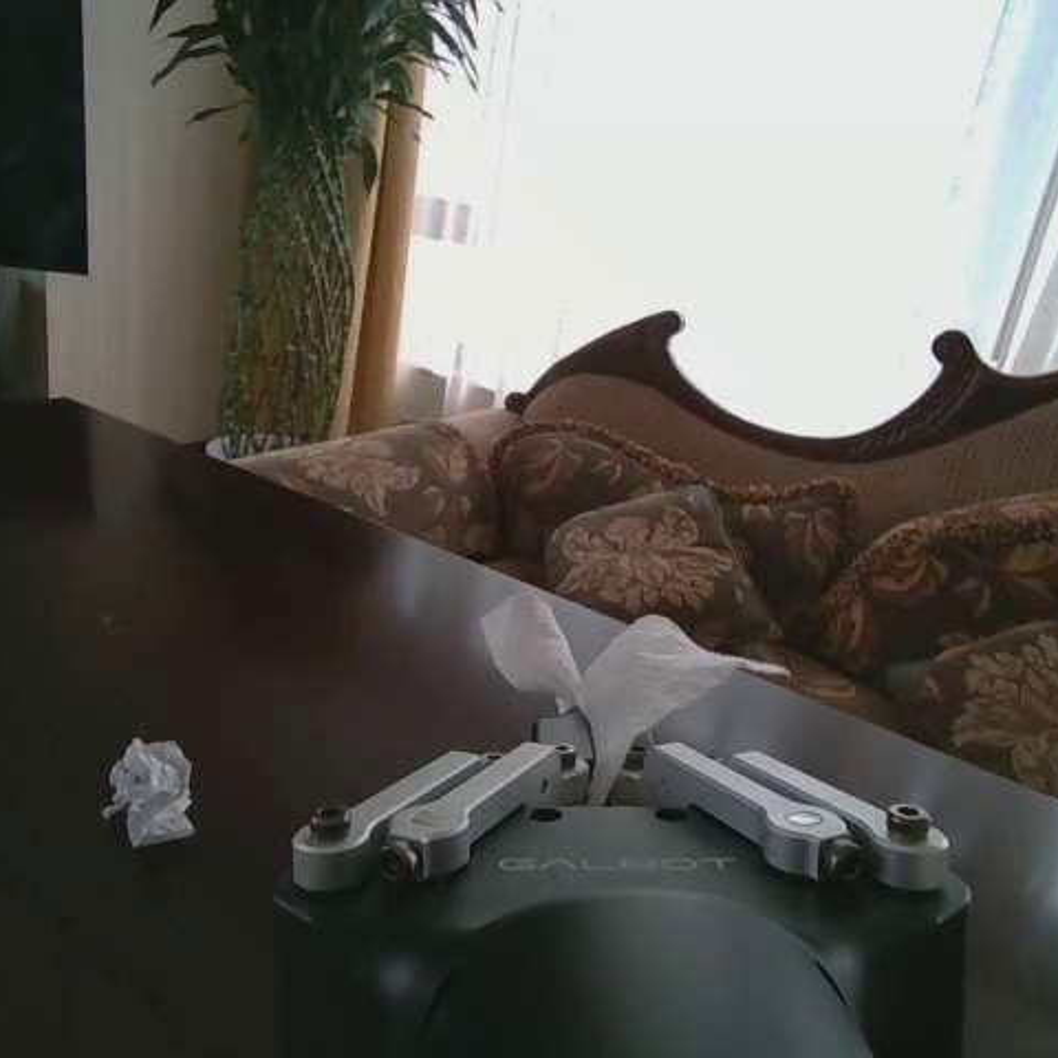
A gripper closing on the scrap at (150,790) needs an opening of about 31 millimeters.
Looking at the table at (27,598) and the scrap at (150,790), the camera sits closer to the scrap.
